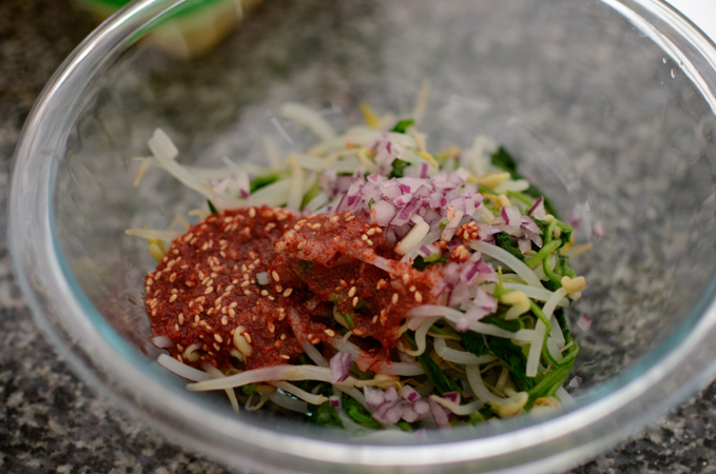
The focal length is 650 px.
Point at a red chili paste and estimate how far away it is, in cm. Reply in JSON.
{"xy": [290, 295], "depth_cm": 20.4}
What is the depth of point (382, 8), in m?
0.276
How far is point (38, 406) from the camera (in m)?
0.225
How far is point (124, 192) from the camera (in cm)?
23.1
